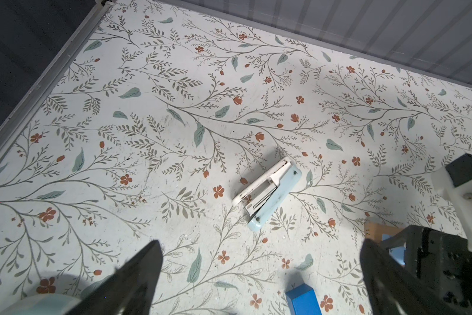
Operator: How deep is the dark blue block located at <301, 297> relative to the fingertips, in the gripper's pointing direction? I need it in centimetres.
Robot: 7 cm
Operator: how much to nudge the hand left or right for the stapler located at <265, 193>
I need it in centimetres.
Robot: right: 1 cm
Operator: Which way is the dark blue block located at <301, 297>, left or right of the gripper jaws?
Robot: right
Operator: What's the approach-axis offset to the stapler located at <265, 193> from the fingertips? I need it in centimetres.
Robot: 15 cm
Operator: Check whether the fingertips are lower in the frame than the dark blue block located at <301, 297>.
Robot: no
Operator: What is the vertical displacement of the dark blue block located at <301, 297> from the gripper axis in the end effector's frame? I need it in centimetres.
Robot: down: 17 cm
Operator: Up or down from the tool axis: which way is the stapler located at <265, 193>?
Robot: down
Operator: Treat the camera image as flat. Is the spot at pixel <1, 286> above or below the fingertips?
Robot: below
